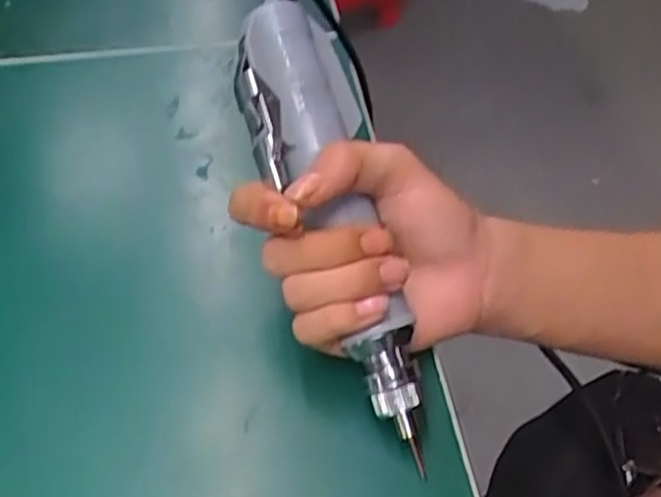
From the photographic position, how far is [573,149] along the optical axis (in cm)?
136.4

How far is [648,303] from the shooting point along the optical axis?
38.5 centimetres

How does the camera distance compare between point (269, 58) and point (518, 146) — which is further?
point (518, 146)

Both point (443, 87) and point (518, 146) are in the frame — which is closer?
point (443, 87)

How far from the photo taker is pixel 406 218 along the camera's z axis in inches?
12.62

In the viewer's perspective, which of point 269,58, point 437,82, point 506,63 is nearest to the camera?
point 269,58

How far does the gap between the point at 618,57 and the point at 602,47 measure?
0.050 metres

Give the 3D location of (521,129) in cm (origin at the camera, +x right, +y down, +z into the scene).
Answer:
(33.1, -20.7, 126.4)

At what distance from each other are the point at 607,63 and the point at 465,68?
16.65 inches

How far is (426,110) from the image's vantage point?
42.73 inches

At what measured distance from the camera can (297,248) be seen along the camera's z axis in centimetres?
29.7

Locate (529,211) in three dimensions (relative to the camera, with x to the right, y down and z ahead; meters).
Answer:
(0.366, -0.068, 1.339)

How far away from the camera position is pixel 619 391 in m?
0.452

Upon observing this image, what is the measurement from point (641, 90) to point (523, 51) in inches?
14.66

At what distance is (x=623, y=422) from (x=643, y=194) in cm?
115.3

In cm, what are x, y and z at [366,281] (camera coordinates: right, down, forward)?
(1.5, 1.3, 29.5)

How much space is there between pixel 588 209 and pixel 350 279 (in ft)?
4.079

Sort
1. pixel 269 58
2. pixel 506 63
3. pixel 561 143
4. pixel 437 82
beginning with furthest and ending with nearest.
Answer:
pixel 561 143 → pixel 506 63 → pixel 437 82 → pixel 269 58

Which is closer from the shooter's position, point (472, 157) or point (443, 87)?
point (443, 87)

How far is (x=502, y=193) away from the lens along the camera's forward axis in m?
1.283

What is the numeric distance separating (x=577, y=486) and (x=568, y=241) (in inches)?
6.09

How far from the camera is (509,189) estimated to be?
1.293m

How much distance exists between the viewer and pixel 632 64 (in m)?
1.429
